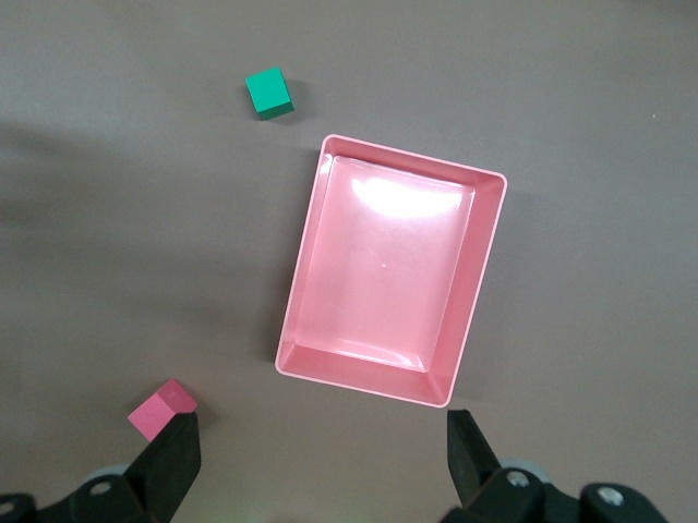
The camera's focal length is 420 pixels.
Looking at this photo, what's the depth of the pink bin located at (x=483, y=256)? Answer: The camera is 21.9 in from the pink bin located at (x=483, y=256).
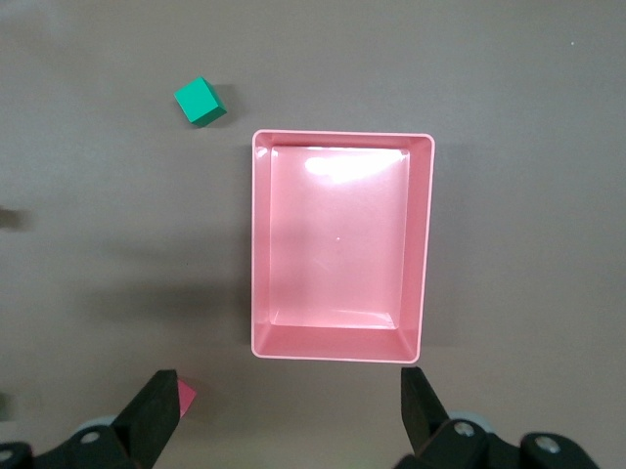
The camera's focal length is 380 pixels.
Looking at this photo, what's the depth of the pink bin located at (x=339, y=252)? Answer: The camera is 24.5 in from the pink bin located at (x=339, y=252).
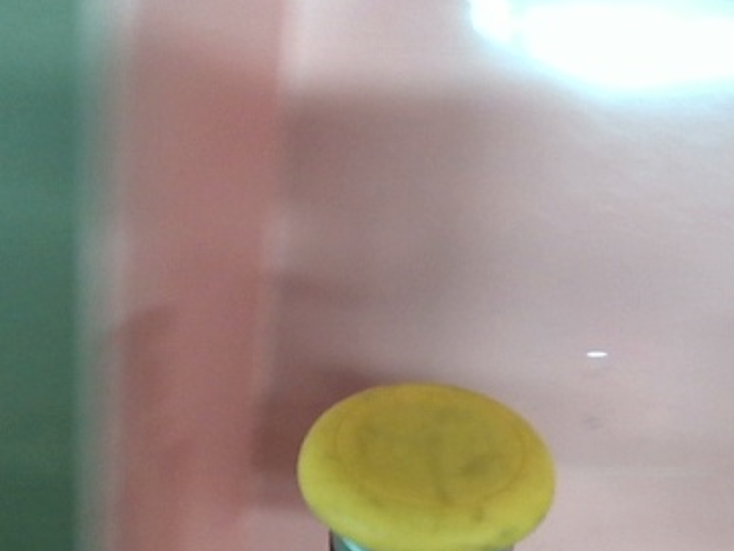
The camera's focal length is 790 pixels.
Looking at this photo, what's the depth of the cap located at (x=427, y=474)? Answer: The camera is 4.7 in from the cap located at (x=427, y=474).
